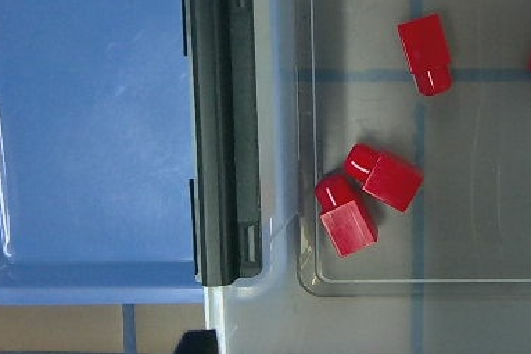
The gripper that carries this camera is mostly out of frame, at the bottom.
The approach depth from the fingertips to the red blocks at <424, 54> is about 31.6cm.
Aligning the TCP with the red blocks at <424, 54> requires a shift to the right.
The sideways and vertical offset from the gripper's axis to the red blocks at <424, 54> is 3.1cm to the right and 6.2cm up.
